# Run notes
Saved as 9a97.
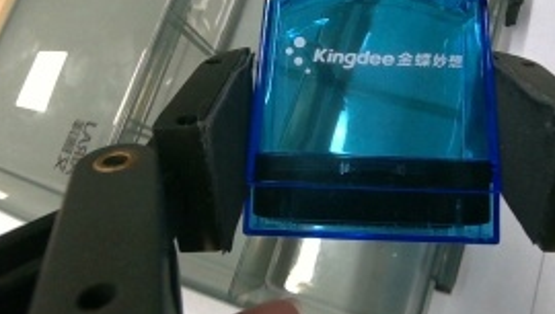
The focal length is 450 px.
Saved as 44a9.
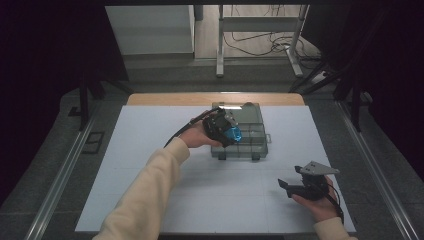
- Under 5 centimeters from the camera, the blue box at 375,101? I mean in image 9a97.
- No
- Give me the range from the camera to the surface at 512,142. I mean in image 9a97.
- 8.8 centimeters
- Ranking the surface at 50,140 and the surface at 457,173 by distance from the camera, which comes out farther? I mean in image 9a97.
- The surface at 50,140
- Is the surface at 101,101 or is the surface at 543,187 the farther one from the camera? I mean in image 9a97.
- The surface at 101,101
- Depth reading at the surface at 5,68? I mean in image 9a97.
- 26.6 centimeters
